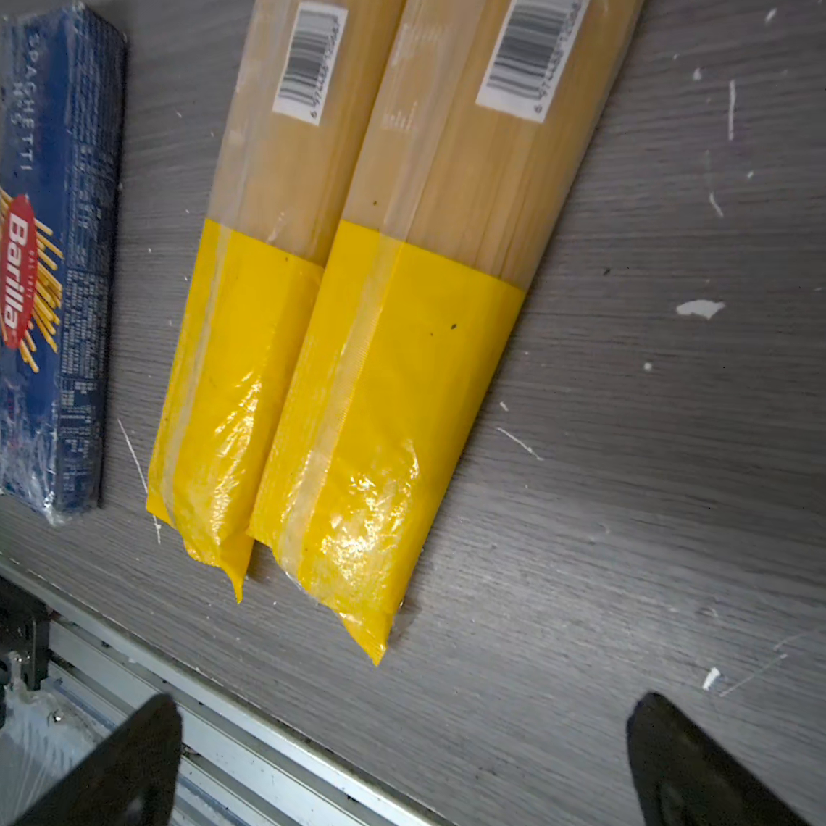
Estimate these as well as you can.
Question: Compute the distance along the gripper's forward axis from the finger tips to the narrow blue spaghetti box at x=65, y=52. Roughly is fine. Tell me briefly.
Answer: Roughly 27 cm.

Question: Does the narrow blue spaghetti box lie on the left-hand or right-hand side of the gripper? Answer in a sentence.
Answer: Pretty sure it's left.

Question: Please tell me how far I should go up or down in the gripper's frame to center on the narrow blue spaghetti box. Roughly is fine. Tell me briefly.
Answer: Around 15 cm up, I think.

